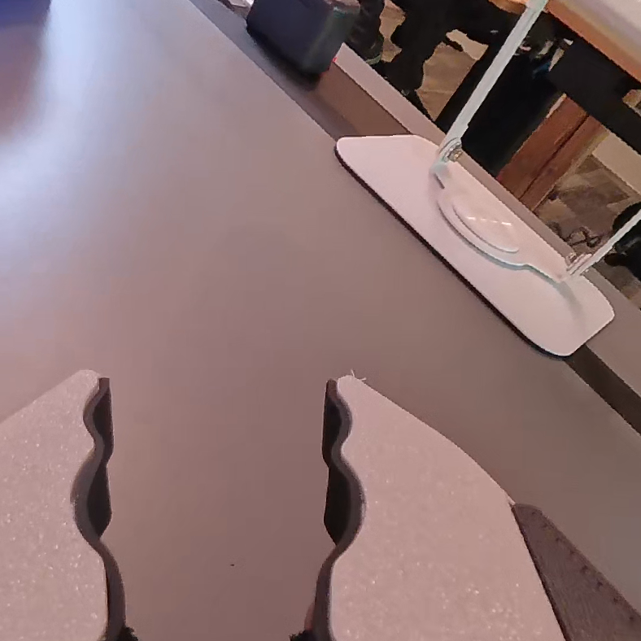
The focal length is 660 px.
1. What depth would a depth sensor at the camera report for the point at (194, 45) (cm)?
51.9
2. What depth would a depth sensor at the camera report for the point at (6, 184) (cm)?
28.9
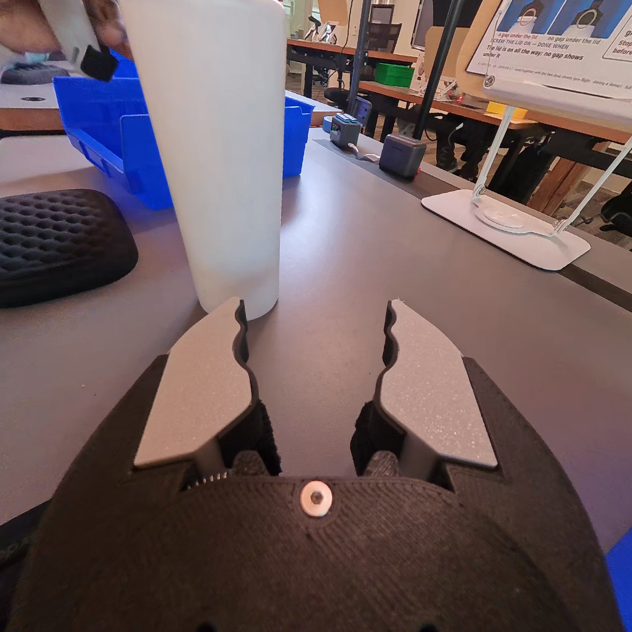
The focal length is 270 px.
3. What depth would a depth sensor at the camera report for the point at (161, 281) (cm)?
25.3
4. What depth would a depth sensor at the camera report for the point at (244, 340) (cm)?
10.3
